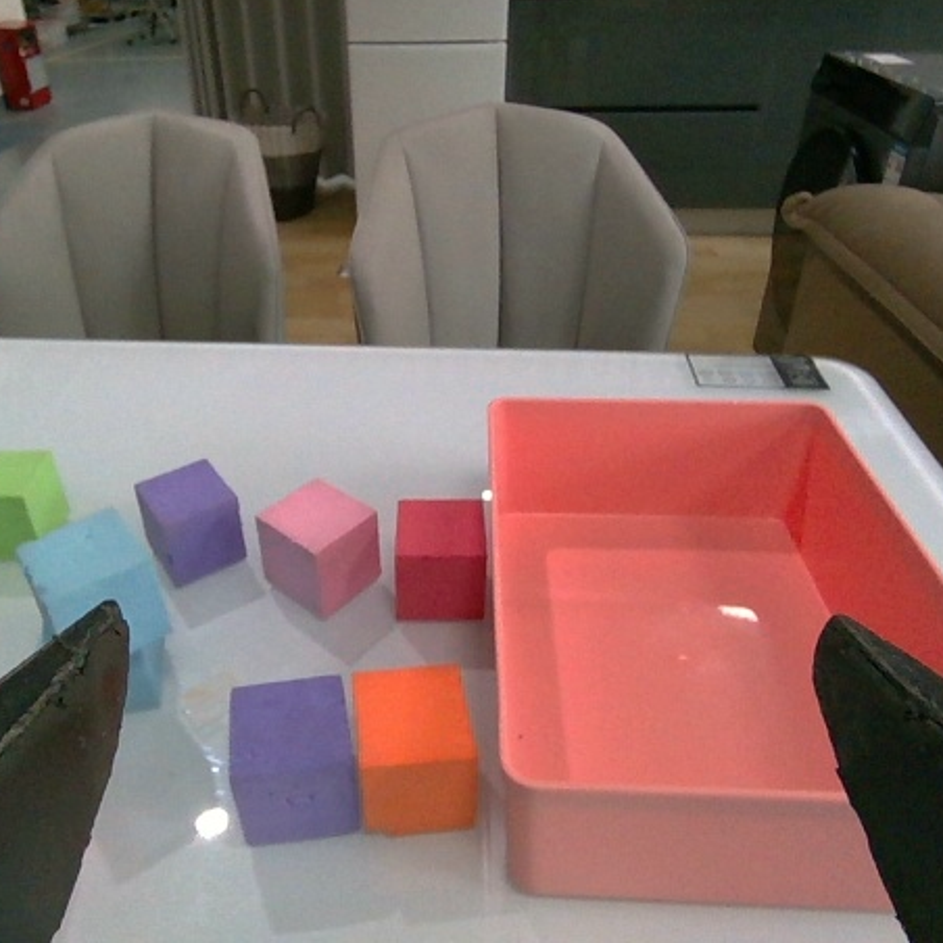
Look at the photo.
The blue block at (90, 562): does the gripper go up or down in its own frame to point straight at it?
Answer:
Down.
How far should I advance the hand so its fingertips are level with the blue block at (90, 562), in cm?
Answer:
31 cm.
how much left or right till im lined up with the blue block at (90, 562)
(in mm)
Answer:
Left: 194 mm.
